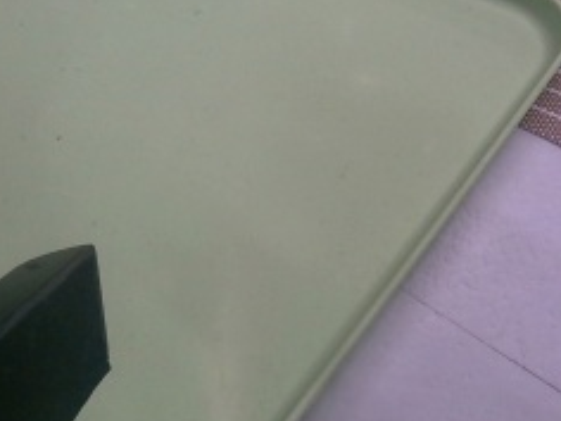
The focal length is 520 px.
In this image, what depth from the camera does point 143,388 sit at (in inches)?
6.84

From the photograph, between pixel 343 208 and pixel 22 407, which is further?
pixel 343 208

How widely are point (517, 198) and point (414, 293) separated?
0.06m

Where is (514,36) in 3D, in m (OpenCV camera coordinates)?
(0.106, -0.078, 0.230)

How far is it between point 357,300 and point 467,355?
41 millimetres

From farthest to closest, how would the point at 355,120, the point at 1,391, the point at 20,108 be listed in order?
the point at 20,108
the point at 355,120
the point at 1,391

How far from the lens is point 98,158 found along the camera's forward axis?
230 mm

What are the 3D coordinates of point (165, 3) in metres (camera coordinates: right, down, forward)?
(-0.060, -0.108, 0.278)

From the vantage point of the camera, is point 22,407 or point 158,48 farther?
point 158,48

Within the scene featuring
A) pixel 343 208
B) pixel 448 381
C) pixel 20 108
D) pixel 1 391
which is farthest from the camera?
pixel 20 108

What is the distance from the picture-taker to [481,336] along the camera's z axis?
169mm

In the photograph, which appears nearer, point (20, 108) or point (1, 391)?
point (1, 391)

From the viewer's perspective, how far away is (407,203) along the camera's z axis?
0.20m

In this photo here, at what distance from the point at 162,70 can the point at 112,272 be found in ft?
0.34

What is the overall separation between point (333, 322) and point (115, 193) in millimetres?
106

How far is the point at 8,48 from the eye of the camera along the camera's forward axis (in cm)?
27.6

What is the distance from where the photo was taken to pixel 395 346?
17.2 cm

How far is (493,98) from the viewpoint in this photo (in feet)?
0.71

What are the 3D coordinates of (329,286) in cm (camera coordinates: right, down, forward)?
(1.8, 2.7, 18.4)

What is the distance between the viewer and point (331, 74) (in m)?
0.24

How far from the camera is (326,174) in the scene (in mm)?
209

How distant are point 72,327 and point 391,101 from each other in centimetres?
17.7

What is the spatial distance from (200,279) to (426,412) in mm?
91
